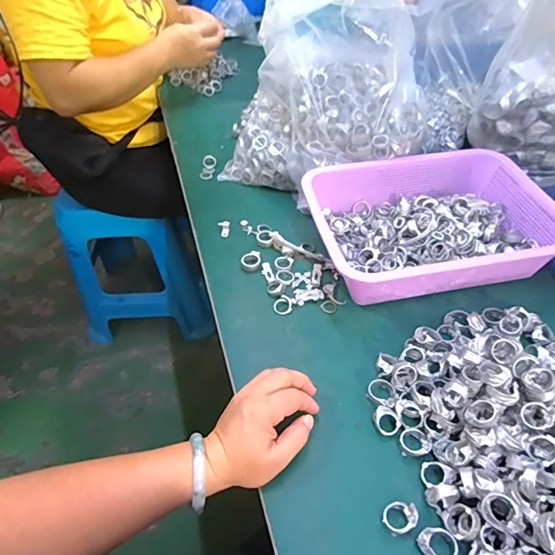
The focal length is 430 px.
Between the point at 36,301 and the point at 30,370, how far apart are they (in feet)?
0.94

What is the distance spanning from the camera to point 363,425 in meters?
0.42

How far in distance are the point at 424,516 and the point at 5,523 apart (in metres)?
0.32

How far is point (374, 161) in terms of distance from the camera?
2.013 feet

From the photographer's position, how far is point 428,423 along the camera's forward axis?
0.41m

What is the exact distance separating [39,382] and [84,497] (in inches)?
44.63

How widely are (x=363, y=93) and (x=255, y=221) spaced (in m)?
0.25

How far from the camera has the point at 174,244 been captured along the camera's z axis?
118.4 cm

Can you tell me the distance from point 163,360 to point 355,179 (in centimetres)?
92.5

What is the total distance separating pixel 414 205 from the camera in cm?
61.4

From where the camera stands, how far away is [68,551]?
311 millimetres

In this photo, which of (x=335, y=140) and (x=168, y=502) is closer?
(x=168, y=502)

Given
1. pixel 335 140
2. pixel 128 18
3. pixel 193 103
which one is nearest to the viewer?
pixel 335 140

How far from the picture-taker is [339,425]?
42.0cm

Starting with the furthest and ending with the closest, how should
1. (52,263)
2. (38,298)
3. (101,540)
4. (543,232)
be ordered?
(52,263)
(38,298)
(543,232)
(101,540)

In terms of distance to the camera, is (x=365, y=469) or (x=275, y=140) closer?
(x=365, y=469)

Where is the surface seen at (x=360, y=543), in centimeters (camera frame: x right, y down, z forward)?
(6.8, 21.8, 34.3)

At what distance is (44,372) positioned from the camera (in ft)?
4.32

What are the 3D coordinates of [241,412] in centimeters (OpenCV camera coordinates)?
(-3.2, 12.0, 37.9)

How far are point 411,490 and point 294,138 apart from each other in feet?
1.61

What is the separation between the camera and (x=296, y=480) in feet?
1.26

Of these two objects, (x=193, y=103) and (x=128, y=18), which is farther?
(x=193, y=103)

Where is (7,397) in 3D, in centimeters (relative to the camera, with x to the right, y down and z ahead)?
(-79.6, 35.5, 126.9)
